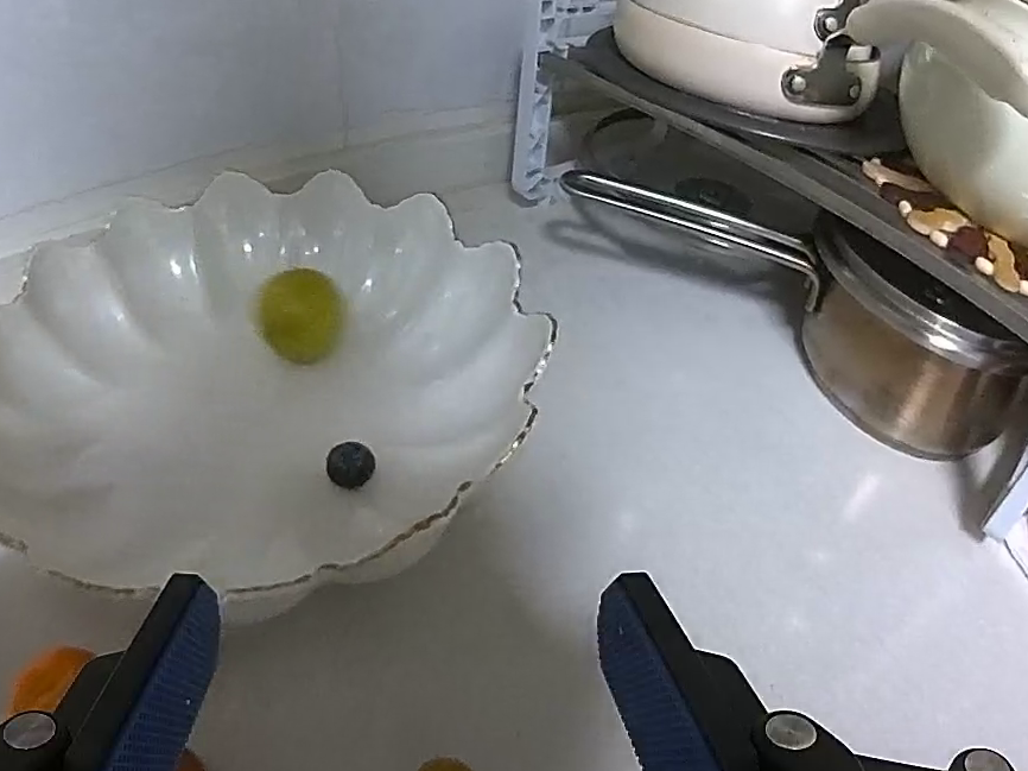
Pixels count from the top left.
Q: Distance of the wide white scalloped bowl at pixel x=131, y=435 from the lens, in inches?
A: Approx. 13.8 in
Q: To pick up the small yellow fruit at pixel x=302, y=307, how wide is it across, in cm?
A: Approx. 4.8 cm
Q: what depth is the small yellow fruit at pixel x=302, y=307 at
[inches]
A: Approx. 14.9 in
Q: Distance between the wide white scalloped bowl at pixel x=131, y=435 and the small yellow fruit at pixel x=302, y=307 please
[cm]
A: Approx. 11.0 cm
